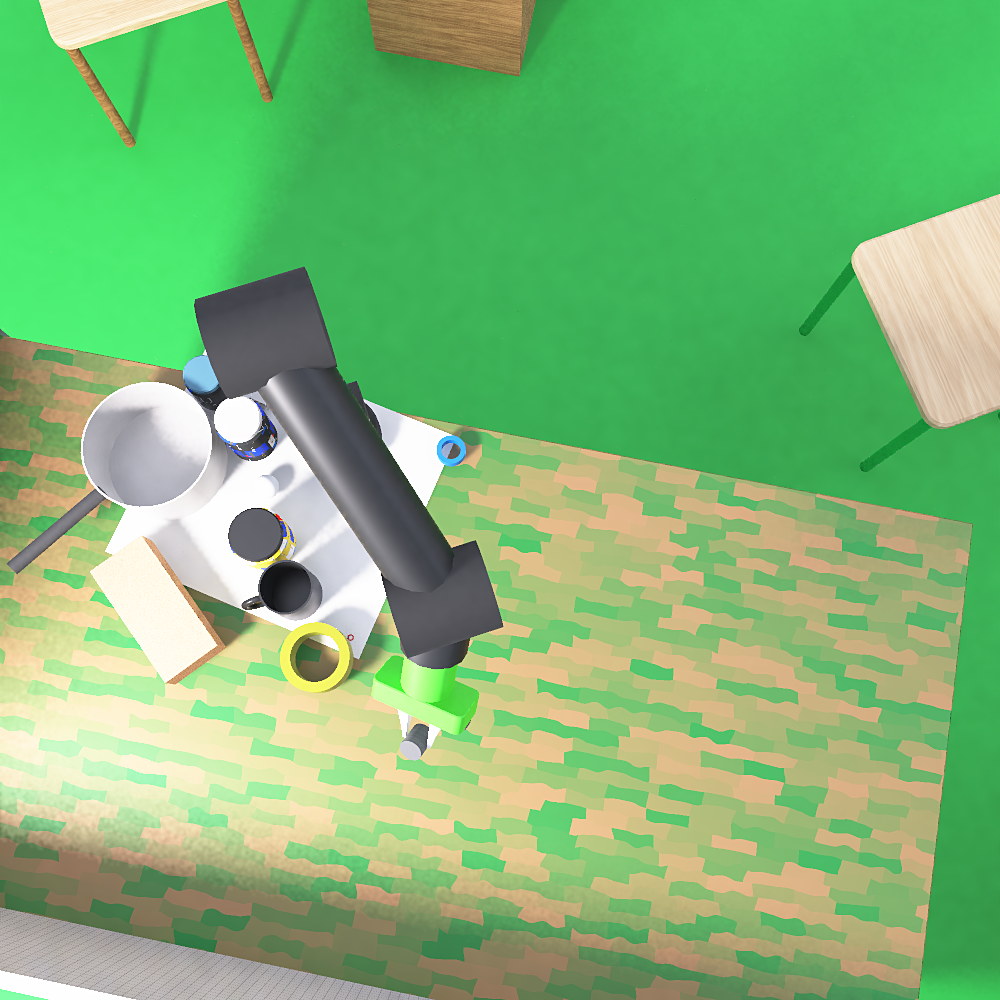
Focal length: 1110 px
Question: Tell me how far into the scene the jar @ [261, 538] sits, measured from the camera.
Answer: I'd estimate 169 centimeters.

Question: Tell me how far into the scene the mug @ [287, 591] sits, measured from the camera.
Answer: I'd estimate 177 centimeters.

Question: Tell me how far into the scene the spot at pixel [746, 44] sits, measured from the camera.
Answer: I'd estimate 301 centimeters.

